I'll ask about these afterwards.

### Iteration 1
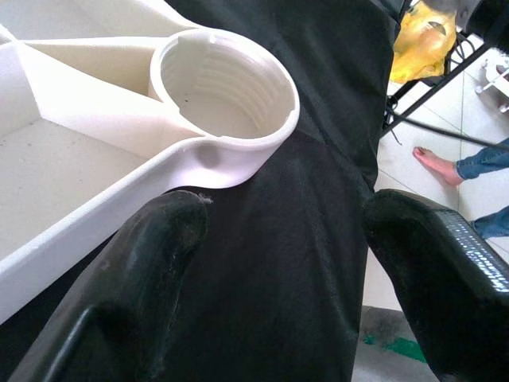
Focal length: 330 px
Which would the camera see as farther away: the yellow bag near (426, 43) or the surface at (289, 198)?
yellow bag near (426, 43)
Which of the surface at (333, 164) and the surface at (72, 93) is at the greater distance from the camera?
surface at (333, 164)
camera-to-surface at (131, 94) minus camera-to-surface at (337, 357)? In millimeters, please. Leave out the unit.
-33
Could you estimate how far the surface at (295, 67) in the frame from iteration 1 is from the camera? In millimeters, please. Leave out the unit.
189
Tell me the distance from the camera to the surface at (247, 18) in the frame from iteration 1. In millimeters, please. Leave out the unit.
190

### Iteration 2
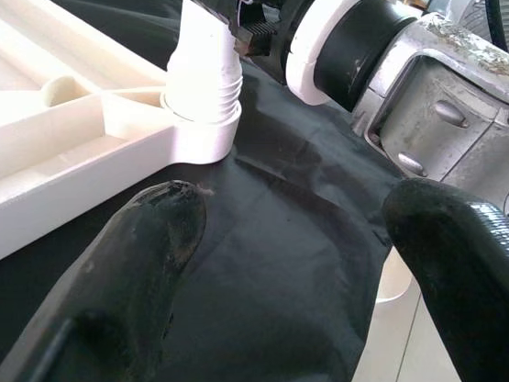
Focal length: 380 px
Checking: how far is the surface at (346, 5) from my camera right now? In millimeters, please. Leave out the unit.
133
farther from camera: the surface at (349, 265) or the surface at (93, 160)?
surface at (349, 265)
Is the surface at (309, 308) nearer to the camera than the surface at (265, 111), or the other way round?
surface at (309, 308)
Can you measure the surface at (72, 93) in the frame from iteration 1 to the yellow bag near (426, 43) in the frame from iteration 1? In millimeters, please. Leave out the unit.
945
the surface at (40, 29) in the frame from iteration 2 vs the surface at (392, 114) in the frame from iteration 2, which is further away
surface at (40, 29) in the frame from iteration 2
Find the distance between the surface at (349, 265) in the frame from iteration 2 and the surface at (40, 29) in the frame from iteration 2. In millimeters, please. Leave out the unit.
312
